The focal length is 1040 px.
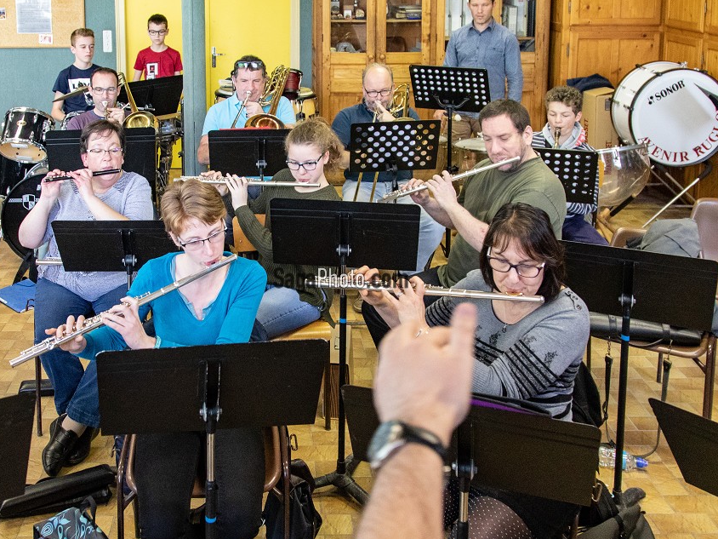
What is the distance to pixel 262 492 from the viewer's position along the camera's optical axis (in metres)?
3.07

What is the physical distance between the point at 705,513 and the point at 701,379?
1379 millimetres

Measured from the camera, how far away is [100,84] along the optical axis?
651 cm

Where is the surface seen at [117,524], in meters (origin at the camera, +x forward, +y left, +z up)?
(3.24, 0.76, -0.80)

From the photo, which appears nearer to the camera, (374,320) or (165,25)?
(374,320)

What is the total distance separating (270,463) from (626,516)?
3.74 ft

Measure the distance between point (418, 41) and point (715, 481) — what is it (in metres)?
7.67

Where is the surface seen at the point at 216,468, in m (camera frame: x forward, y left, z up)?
(3.04, 0.42, -0.59)

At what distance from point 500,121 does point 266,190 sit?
113cm

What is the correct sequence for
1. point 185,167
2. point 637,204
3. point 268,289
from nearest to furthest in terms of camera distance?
point 268,289 → point 185,167 → point 637,204

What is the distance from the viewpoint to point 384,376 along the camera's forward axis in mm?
945

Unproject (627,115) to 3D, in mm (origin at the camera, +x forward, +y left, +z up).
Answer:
(7800, -2003, 1149)

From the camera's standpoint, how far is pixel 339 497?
382 cm

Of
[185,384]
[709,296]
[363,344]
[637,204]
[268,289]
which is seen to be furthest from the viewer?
[637,204]

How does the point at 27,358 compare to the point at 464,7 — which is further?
the point at 464,7

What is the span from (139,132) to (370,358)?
5.87 feet

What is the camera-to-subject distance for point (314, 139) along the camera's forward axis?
4.47 m

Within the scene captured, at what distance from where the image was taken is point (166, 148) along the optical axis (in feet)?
24.6

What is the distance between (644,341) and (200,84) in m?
3.46

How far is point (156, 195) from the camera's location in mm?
7477

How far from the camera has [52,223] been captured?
3818 millimetres

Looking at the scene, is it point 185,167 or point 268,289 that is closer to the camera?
point 268,289

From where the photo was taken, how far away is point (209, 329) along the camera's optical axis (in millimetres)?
3303
